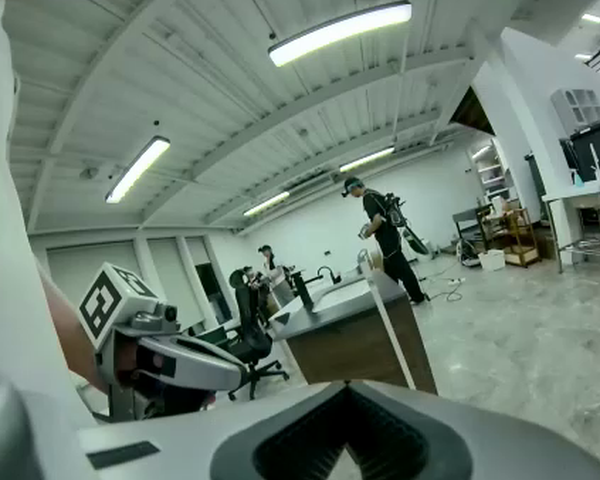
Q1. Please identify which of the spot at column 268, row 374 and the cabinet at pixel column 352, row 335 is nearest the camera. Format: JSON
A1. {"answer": "cabinet at pixel column 352, row 335"}

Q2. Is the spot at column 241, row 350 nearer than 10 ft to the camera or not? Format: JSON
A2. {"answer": true}

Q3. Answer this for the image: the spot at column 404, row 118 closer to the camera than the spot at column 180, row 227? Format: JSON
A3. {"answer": true}

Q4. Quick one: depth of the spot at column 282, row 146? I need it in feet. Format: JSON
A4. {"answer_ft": 11.4}

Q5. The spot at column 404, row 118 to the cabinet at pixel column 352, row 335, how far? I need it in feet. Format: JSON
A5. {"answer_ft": 14.0}

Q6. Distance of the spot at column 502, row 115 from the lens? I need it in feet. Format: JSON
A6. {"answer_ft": 6.6}

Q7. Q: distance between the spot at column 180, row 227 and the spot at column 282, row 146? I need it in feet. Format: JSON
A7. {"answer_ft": 8.5}

